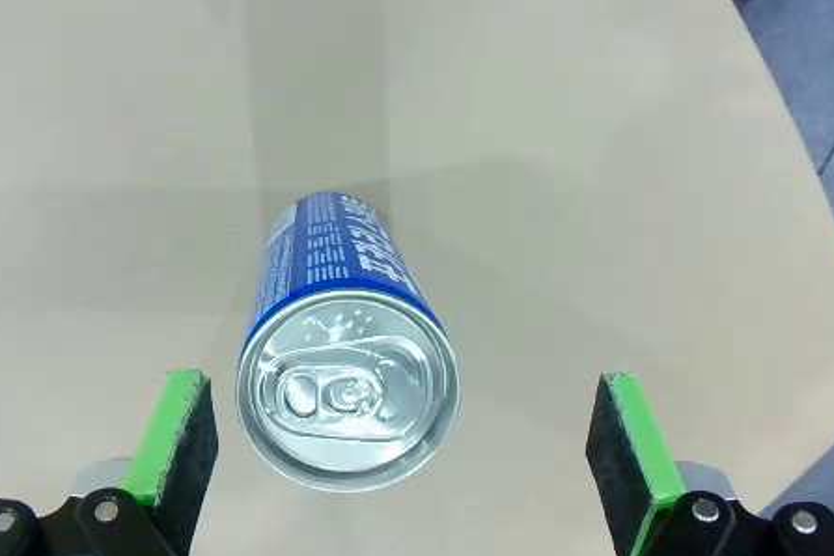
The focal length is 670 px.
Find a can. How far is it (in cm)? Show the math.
Position in the image: (349, 374)
Opposite edges: (238, 404), (423, 296)
Apparent size = sqrt((423 - 238)^2 + (404 - 296)^2) = 214 px
Actual size: about 5.1 cm
Distance from the camera = focal length * actual size / apparent size = 670 * 5.1 / 214 = 16.0 cm
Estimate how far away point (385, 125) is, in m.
0.271
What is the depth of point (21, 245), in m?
0.258
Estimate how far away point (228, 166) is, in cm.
26.5
